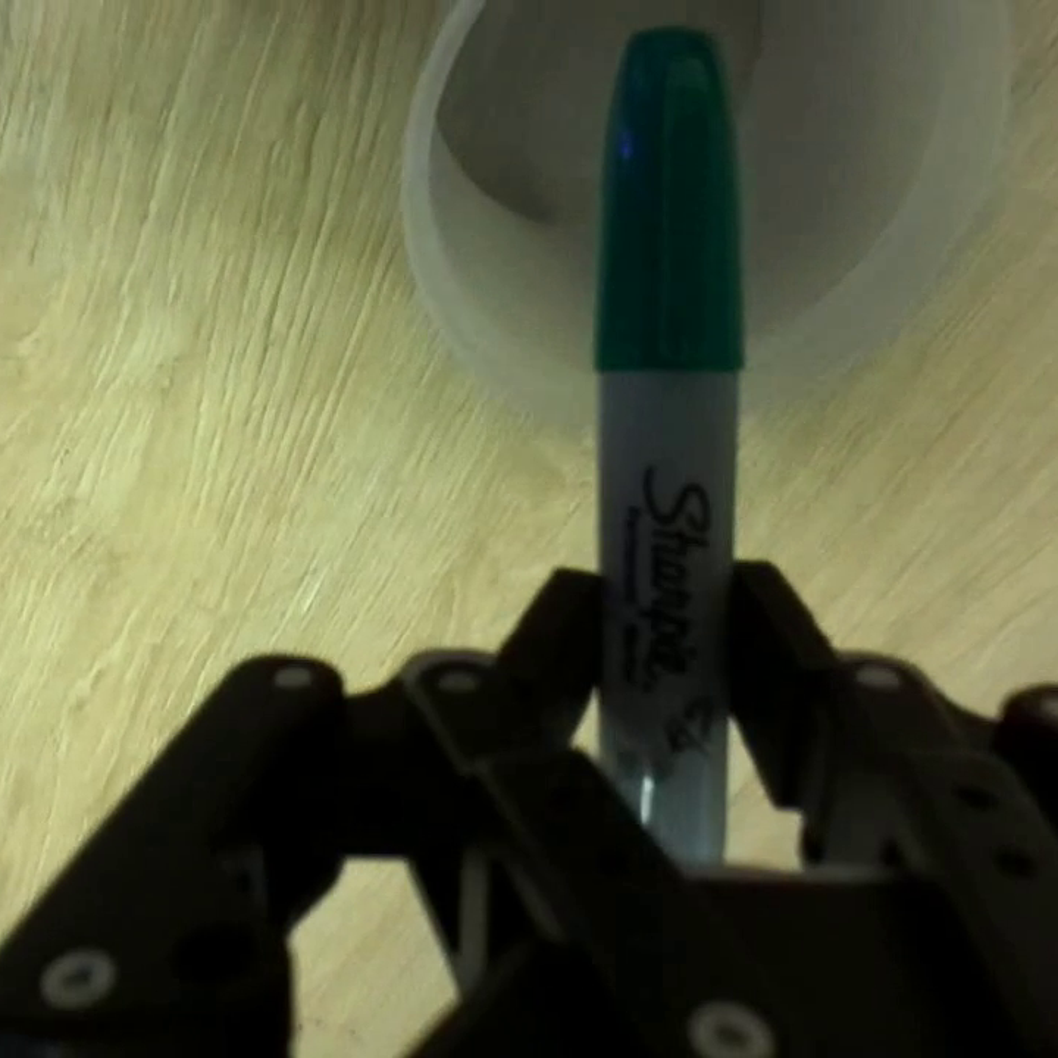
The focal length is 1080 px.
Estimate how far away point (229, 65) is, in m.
0.217
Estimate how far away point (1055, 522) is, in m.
0.371
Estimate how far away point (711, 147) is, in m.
0.146
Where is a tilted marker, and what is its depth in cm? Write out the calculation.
Pixel: (667, 441)
Opposite edges: (598, 446), (736, 446)
Size in the image = 736 - 598 = 138 px
True size ≈ 1.9 cm
Distance = focal length × true size / size in the image = 1080 × 1.9 / 138 = 14.9 cm
